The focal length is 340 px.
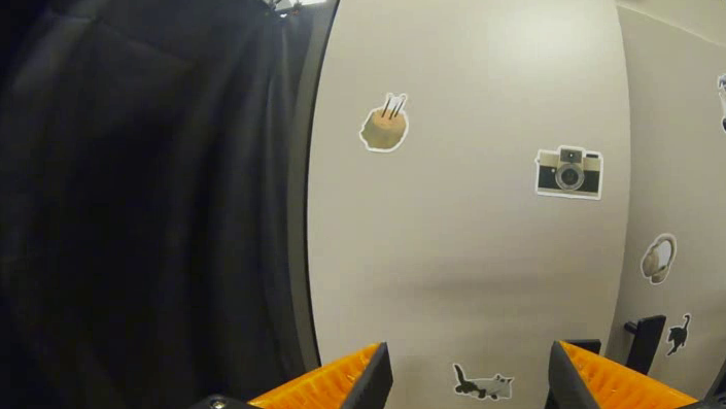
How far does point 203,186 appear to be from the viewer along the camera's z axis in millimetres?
622

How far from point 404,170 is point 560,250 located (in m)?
0.119

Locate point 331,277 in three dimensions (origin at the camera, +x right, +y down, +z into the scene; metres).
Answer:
(-0.025, 0.059, 0.235)

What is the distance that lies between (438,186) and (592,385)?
6.17 inches

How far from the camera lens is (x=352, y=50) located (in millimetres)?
222

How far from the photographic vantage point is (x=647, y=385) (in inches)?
2.58

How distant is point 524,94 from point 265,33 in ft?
2.659

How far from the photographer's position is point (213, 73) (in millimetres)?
601

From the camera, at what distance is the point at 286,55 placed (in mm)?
779

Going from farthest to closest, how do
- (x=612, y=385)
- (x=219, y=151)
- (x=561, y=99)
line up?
(x=219, y=151)
(x=561, y=99)
(x=612, y=385)

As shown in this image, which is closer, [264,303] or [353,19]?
[353,19]

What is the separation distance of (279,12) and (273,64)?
0.682ft

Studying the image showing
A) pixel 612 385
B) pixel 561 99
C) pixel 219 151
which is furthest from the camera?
pixel 219 151

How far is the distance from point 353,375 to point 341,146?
0.163 m

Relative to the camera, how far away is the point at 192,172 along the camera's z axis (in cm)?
58.9

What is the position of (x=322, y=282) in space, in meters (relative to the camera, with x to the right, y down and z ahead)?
(-0.032, 0.064, 0.237)

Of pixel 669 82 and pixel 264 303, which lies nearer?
pixel 669 82

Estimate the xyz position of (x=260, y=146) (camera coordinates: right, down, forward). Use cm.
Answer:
(-25.1, -14.8, 74.8)

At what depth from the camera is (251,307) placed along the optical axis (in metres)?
0.708

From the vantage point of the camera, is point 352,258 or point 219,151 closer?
point 352,258

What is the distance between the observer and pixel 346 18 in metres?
0.225

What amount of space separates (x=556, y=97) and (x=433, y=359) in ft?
0.745

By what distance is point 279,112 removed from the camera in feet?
2.498
